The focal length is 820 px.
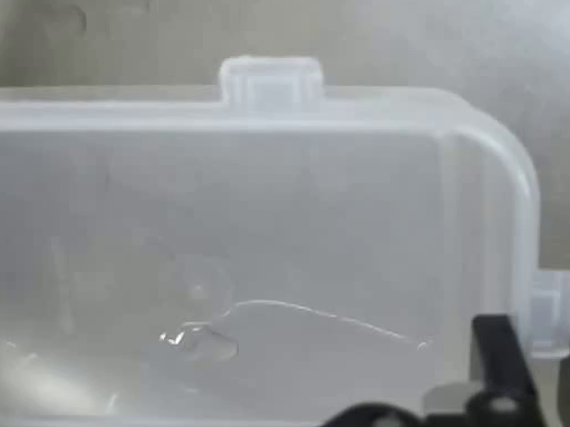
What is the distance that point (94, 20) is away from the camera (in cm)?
32.9

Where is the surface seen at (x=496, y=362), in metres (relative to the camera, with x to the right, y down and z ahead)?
(0.038, 0.027, 0.142)

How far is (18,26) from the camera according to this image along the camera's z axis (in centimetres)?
33.4

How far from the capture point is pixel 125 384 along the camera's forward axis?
11.62 inches

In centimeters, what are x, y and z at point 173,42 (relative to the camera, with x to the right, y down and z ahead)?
(-4.1, -6.4, 32.5)

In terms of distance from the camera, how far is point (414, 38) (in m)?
0.30

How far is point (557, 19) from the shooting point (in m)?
0.29

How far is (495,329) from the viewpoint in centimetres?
15.5

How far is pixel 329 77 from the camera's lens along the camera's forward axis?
1.034 feet

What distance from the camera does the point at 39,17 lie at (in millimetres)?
332

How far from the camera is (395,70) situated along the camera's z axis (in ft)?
1.01

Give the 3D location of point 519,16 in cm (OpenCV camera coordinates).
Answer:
(8.4, -7.1, 29.3)
